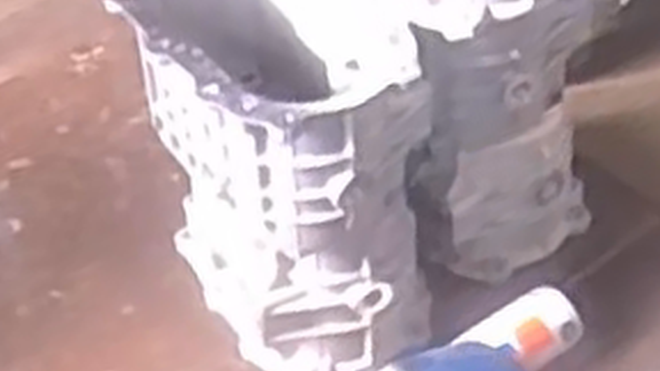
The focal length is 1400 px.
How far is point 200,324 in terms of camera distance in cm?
136.0

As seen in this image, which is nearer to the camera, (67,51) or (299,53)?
(299,53)

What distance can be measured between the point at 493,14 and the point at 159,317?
459mm

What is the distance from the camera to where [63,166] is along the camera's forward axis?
5.208 feet

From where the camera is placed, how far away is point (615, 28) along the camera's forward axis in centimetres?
253.9

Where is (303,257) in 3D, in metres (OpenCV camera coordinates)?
(-0.023, 0.062, 1.211)

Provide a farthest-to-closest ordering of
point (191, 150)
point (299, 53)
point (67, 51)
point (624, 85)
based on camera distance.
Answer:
1. point (624, 85)
2. point (67, 51)
3. point (299, 53)
4. point (191, 150)

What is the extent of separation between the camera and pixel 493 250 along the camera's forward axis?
1.39 metres

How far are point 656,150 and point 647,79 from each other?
17.0cm

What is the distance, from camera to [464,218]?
4.491 feet

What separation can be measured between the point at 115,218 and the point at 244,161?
1.289 ft

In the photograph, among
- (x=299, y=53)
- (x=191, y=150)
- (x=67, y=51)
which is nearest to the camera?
(x=191, y=150)

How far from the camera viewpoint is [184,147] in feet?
4.09

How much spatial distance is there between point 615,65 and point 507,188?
4.037 ft

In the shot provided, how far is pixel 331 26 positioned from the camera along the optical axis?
134.2 cm

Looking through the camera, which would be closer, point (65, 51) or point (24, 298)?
point (24, 298)

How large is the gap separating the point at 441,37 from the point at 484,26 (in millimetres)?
37

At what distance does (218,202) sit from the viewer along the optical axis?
3.983ft

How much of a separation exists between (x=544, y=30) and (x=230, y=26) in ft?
1.00

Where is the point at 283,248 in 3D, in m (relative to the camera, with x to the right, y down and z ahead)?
(-0.041, 0.054, 1.200)

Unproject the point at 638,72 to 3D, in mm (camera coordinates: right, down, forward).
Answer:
(549, -203, 2504)

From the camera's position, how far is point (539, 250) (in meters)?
1.40
